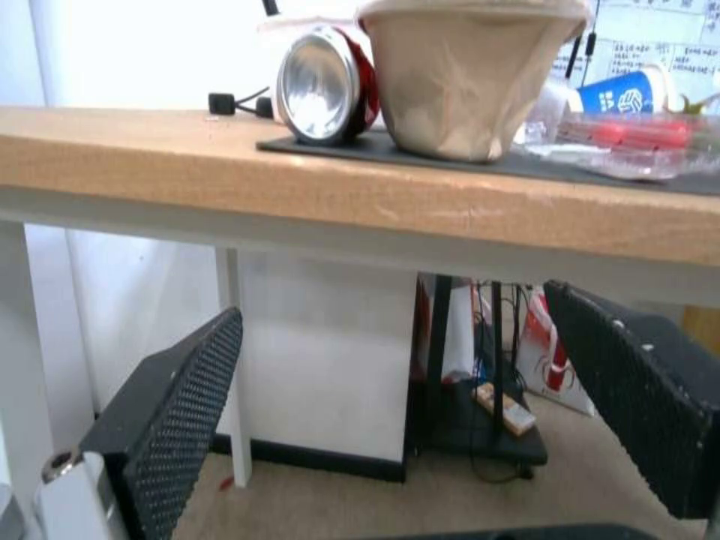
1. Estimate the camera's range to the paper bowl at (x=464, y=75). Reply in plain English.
Along the camera's viewing axis, the paper bowl at (x=464, y=75) is 191 millimeters out.
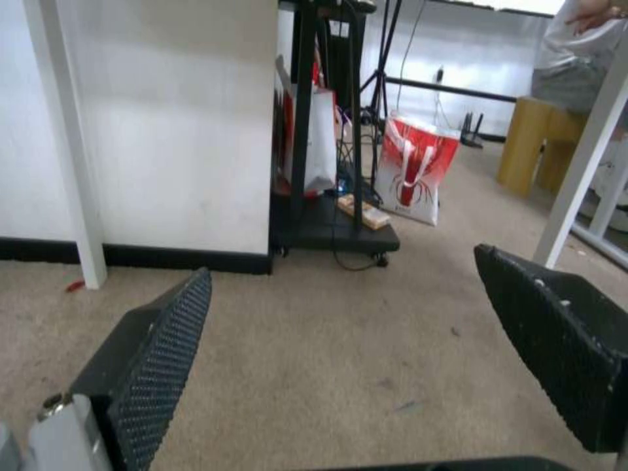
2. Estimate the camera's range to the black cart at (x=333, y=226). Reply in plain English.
Along the camera's viewing axis, the black cart at (x=333, y=226) is 1044 millimeters out.
